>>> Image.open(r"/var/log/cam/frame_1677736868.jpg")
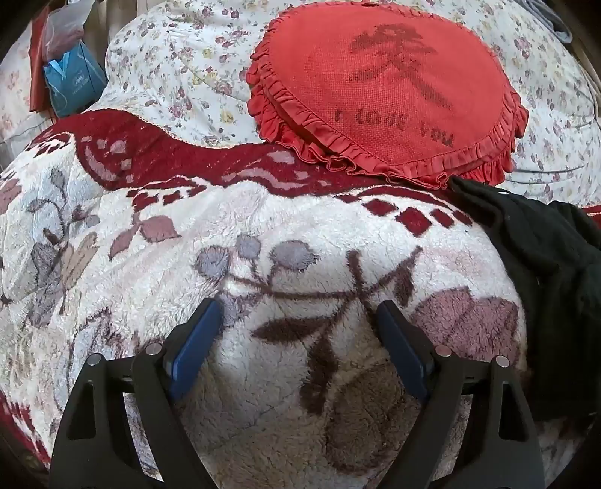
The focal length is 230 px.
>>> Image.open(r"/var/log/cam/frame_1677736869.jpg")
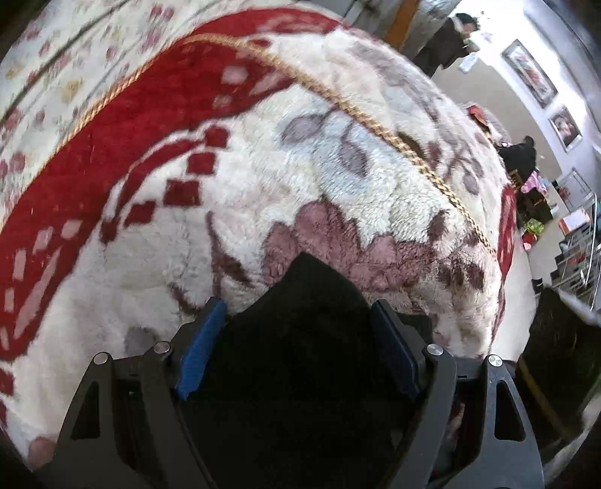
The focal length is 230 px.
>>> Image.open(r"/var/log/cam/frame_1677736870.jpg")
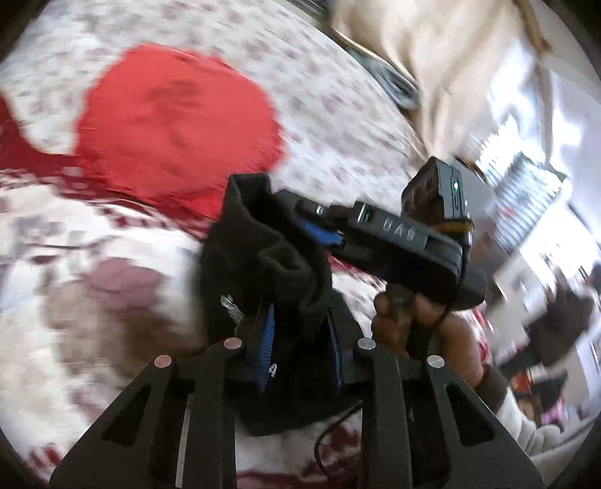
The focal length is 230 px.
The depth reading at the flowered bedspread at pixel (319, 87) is 0.524 meters.
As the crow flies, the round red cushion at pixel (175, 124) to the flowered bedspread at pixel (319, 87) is 0.418 meters.
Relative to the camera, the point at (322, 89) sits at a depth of 0.531 meters.
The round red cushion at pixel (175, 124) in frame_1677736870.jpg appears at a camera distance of 0.299 meters.
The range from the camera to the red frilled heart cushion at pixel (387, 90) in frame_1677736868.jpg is 0.191 meters.
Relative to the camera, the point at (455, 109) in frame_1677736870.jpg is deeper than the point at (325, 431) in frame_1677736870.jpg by 0.561 meters.
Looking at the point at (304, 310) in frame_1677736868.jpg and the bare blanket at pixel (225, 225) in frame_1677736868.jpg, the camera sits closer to the point at (304, 310) in frame_1677736868.jpg.
